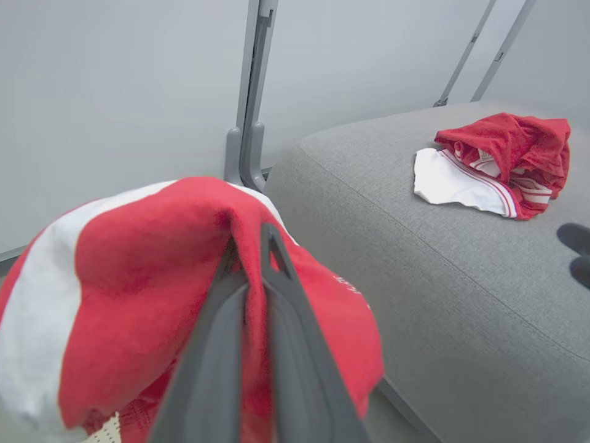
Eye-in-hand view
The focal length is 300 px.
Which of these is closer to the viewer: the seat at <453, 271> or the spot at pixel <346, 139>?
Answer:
The seat at <453, 271>.
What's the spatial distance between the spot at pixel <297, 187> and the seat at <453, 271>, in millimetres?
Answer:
264 millimeters.
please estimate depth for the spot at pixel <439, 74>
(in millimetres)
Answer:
1239 millimeters.
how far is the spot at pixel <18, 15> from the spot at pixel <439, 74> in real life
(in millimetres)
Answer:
1343 millimeters.
